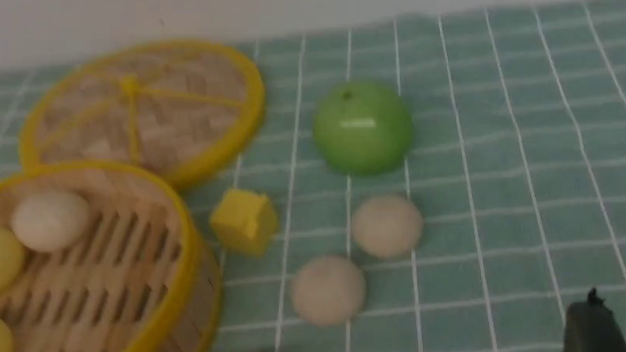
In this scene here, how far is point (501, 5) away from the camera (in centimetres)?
70.2

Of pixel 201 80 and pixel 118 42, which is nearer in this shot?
pixel 201 80

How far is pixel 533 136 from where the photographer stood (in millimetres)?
566

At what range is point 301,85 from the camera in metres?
0.687

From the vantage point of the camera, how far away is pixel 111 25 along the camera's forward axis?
0.775m

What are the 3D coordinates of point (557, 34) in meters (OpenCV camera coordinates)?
(0.228, -0.133, 0.649)

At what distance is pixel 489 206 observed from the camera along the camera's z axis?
0.528 m

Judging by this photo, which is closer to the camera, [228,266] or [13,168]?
[228,266]

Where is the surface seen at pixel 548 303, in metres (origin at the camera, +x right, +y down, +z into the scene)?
(0.156, 0.085, 0.459)

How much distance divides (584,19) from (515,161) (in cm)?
19.5

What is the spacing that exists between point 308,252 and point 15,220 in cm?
21.6

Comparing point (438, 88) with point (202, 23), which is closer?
point (438, 88)

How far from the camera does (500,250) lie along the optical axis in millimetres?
498

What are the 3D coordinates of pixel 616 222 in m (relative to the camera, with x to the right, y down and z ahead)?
(0.217, 0.033, 0.490)

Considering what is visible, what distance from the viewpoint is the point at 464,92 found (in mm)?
623

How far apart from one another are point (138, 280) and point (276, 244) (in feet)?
0.335

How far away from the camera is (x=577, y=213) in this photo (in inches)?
19.79

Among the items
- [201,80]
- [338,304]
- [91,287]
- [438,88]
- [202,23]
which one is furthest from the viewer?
[202,23]

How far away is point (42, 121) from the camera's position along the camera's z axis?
70.7 cm

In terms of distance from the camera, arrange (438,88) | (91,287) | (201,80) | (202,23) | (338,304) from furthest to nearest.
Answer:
(202,23) > (201,80) > (438,88) > (91,287) > (338,304)

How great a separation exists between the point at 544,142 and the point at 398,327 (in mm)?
201

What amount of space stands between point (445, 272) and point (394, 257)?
41 millimetres

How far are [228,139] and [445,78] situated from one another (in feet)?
0.665
